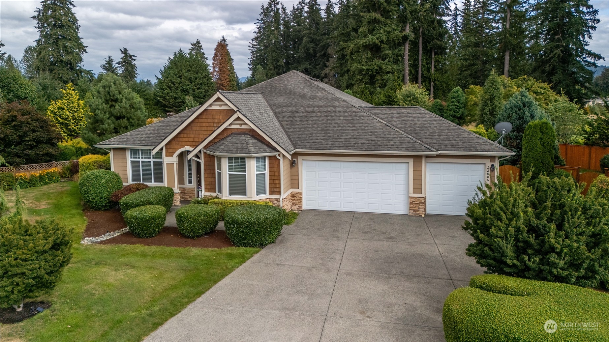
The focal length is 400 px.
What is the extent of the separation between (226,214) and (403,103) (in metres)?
19.8

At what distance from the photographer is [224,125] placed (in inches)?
602

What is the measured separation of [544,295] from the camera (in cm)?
655

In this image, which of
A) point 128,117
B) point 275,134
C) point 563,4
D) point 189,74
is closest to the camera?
point 275,134

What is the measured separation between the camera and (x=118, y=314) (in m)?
7.73

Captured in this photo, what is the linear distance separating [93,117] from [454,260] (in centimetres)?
2111

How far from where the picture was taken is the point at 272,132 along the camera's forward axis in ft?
51.2

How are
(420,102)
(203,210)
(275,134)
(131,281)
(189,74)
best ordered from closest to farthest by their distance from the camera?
(131,281), (203,210), (275,134), (420,102), (189,74)

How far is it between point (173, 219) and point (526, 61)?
3817 centimetres

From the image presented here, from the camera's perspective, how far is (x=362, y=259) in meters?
10.8

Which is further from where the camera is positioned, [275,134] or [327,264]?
[275,134]

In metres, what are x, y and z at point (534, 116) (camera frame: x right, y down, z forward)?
(11.51, -2.72, 19.80)

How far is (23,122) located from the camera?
20.6 metres

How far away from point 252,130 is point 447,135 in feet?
25.3

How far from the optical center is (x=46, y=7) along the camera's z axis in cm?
4350

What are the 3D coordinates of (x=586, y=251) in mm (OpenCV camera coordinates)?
(5075, 1459, 7121)

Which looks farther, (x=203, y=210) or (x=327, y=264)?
(x=203, y=210)

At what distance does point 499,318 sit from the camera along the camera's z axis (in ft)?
18.8

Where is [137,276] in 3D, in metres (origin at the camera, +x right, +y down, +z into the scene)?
(-4.06, 2.55, 9.57)

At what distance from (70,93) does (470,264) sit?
30628mm

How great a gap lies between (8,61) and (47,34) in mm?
22143

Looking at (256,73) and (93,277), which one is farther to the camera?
(256,73)

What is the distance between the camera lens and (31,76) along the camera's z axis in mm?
49594
